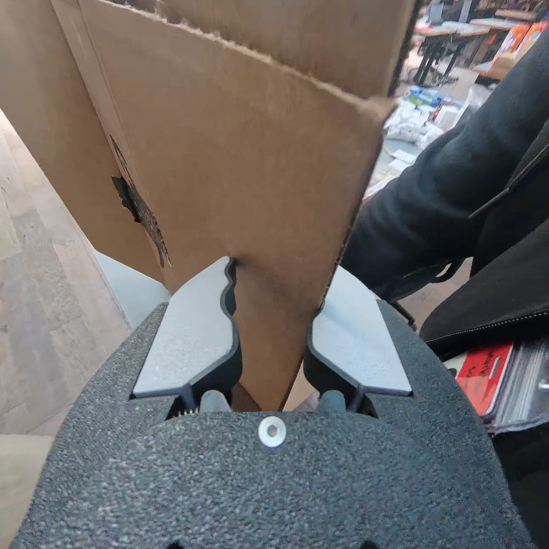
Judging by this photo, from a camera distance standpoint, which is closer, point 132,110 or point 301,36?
point 301,36

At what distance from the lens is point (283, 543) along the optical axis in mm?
36

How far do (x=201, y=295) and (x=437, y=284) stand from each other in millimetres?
1853

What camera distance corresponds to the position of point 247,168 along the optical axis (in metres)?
0.082

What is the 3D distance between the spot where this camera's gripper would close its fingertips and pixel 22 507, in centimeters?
57.5

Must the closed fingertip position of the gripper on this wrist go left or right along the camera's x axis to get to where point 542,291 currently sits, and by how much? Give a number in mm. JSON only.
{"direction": "right", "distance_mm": 193}

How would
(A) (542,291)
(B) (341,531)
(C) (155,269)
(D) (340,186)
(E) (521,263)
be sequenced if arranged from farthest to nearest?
(C) (155,269) → (E) (521,263) → (A) (542,291) → (D) (340,186) → (B) (341,531)

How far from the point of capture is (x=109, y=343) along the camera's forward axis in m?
1.243

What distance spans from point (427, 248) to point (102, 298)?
65.58 inches

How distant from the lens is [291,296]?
0.099 metres

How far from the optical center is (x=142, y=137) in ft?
0.452

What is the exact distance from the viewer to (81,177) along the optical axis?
0.764ft

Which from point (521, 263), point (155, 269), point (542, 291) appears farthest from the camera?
point (155, 269)

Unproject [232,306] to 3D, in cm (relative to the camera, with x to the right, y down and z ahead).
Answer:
(-1.9, 1.5, 10.5)

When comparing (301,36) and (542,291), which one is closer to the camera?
(301,36)

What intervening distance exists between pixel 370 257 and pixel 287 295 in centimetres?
33.4

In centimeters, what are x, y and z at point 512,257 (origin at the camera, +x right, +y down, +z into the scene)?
(20.2, -1.4, 19.6)

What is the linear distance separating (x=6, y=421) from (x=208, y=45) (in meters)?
1.671

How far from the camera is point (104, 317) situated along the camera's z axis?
132.7 centimetres

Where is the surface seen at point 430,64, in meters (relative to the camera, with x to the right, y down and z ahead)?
(2.470, -3.332, 3.655)

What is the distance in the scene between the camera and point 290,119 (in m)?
0.061

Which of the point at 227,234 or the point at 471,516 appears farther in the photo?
the point at 227,234

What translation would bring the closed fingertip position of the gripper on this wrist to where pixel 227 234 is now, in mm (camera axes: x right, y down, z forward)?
(-23, -11, -29)

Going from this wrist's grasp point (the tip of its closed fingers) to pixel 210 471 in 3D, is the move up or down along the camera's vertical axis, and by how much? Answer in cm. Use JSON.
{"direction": "down", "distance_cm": 4.7}

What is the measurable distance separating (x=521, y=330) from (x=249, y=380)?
0.225m

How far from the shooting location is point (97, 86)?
155mm

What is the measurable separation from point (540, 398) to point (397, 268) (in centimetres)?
25.0
